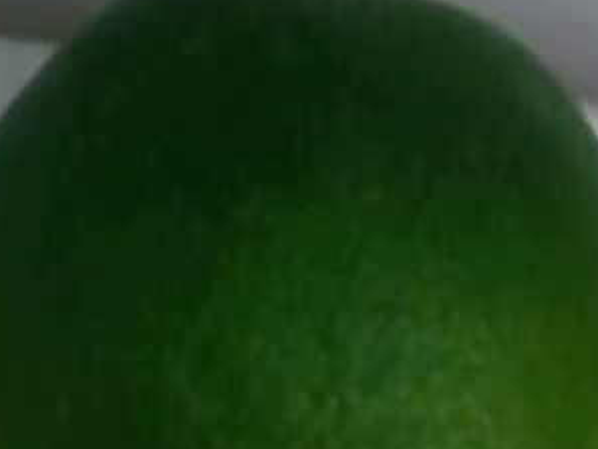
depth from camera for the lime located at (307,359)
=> roughly 3in
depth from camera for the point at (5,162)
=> roughly 4in
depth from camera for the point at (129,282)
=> roughly 3in
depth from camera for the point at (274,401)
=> roughly 3in
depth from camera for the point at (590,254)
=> roughly 3in
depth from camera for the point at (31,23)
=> roughly 10in
